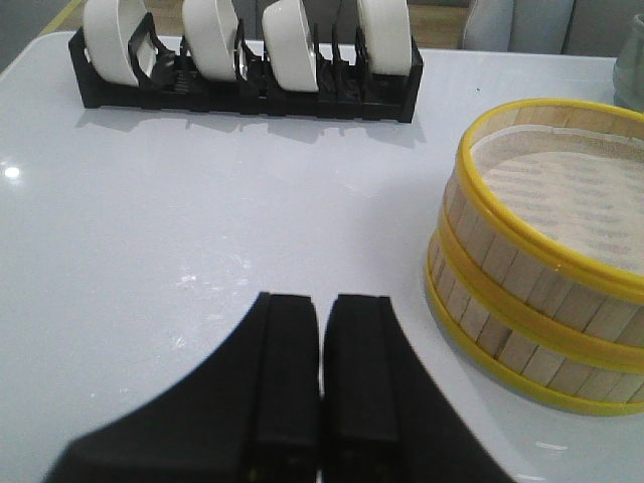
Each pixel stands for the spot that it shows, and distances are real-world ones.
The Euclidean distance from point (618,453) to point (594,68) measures 66 cm.
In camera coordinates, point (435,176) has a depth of 55 cm.
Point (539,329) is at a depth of 32 cm.
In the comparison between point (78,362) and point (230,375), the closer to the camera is point (230,375).
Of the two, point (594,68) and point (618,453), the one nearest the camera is point (618,453).
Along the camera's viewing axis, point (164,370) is 35 cm out.
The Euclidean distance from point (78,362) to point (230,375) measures 32 cm.
